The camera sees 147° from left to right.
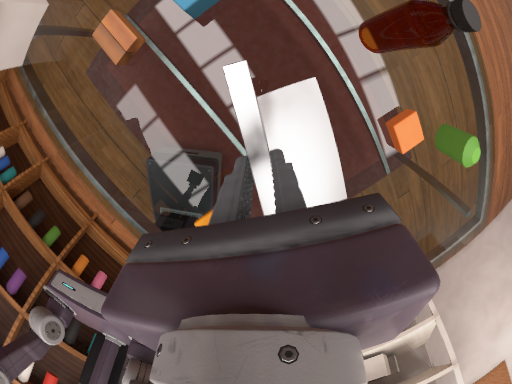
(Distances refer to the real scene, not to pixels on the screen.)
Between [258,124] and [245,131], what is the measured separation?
1.2cm

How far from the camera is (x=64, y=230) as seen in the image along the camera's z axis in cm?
126.9

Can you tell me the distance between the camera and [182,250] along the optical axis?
70mm

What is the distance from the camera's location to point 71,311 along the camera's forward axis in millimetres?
347

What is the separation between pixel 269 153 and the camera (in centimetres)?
17.1

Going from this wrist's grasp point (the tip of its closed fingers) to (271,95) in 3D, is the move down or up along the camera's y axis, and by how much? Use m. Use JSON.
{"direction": "up", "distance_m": 0.113}

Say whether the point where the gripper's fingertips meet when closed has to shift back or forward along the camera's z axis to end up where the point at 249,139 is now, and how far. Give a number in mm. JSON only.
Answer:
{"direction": "back", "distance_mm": 19}

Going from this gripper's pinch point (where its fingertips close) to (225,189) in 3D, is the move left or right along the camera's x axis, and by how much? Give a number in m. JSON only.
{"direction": "left", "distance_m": 0.025}

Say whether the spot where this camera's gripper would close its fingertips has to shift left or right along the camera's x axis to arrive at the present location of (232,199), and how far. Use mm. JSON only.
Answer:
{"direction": "left", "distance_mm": 19}

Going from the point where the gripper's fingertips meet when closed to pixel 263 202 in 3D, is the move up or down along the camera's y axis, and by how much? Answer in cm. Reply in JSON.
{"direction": "down", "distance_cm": 3.6}

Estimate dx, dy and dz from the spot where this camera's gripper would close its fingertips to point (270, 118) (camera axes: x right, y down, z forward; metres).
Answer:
(0.016, -0.083, 0.097)

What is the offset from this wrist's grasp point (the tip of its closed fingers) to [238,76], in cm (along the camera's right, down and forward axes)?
(-1.9, -6.5, -4.6)

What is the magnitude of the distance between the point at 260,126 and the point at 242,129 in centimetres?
1.5

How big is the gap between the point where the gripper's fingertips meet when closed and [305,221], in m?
0.121

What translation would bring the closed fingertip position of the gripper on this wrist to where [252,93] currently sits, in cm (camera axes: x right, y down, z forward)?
(-0.8, -5.2, -3.9)

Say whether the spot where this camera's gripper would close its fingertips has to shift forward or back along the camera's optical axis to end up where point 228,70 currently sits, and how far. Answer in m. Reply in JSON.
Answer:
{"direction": "back", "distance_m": 0.048}

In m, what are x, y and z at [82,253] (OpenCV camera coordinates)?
(-1.677, 0.594, 1.347)

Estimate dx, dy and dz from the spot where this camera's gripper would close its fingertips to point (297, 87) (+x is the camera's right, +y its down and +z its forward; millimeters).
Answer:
(54, -124, 71)

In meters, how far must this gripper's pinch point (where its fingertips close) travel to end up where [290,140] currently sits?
0.134

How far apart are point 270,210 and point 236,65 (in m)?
0.139
